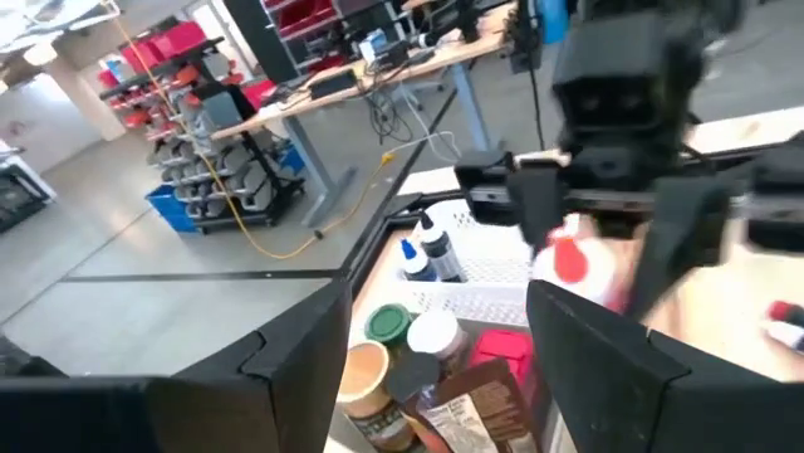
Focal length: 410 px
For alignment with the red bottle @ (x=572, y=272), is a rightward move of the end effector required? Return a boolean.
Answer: True
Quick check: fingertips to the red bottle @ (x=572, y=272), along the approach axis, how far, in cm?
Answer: 4.6 cm ahead.
